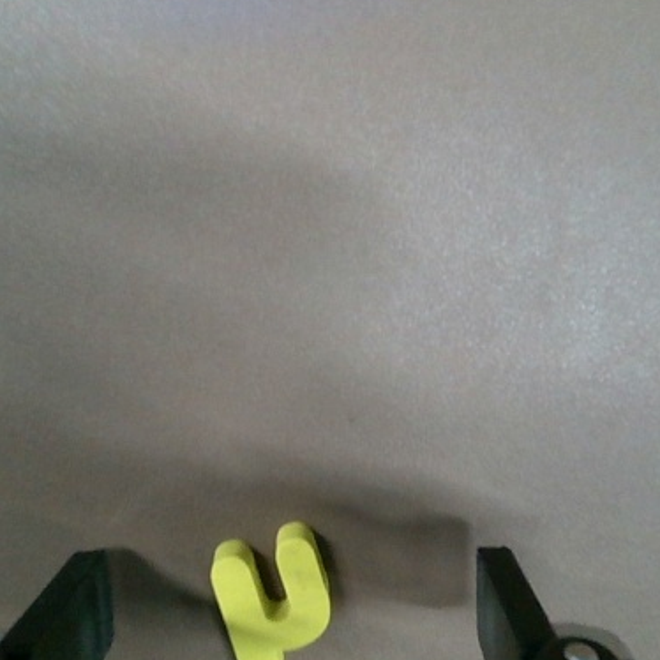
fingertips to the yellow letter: 2 centimeters.
